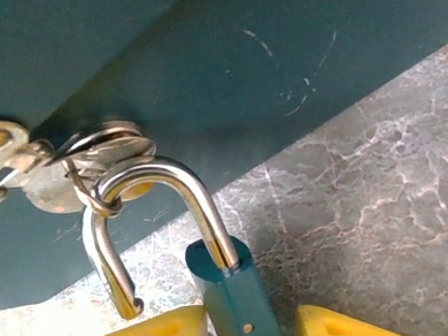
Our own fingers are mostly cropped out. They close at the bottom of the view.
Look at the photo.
<question>you need to point at the tiny teal padlock at pixel [233, 295] - up or down in your camera picture?</question>
<answer>Up.</answer>
